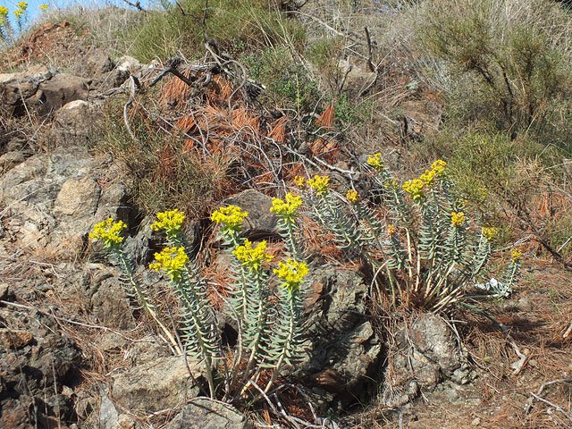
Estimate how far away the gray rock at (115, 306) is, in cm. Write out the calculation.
Edges: (112, 276), (112, 327)
Real size: about 26.3 cm
Apparent size = 327 - 276 = 51 px
Focal length: about 570 px
Distance = focal length * real size / apparent size = 570 * 26.3 / 51 = 293.9 cm
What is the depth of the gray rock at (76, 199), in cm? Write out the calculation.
Edges: (56, 197), (99, 197)
Real size: about 26.4 cm
Apparent size = 99 - 56 = 43 px
Distance = focal length * real size / apparent size = 570 * 26.4 / 43 = 350.0 cm
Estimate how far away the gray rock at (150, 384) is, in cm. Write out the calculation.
Edges: (110, 390), (200, 375)
Real size: about 38.2 cm
Apparent size = sqrt((200 - 110)^2 + (390 - 375)^2) = 91 px
Distance = focal length * real size / apparent size = 570 * 38.2 / 91 = 239.3 cm
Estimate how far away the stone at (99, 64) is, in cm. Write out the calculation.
Edges: (84, 64), (115, 64)
Real size: about 27.7 cm
Apparent size = 115 - 84 = 31 px
Distance = focal length * real size / apparent size = 570 * 27.7 / 31 = 509.3 cm
